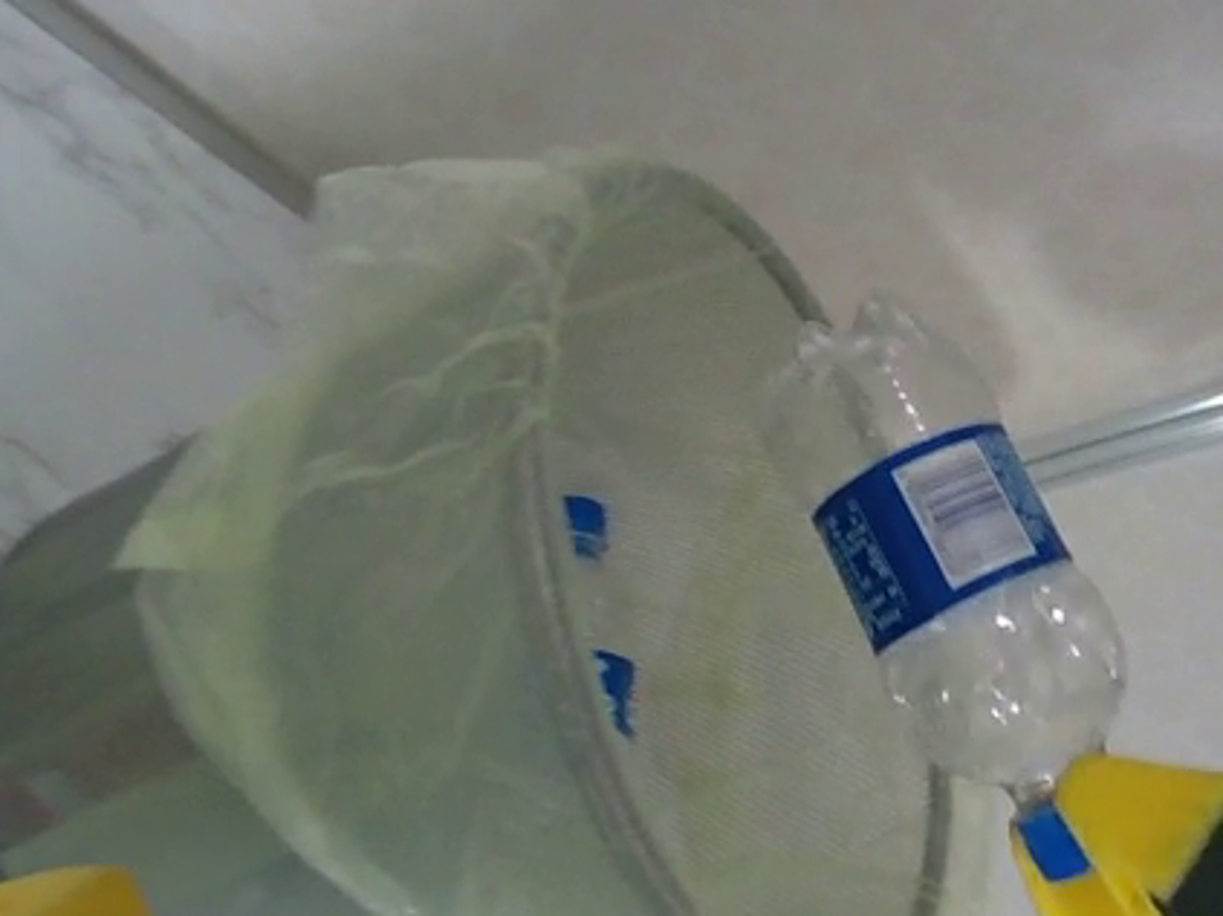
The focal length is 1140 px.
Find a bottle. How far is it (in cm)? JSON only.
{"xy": [993, 637], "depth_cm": 27.0}
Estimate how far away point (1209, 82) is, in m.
0.584
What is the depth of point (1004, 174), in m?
0.646
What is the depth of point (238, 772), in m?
0.288
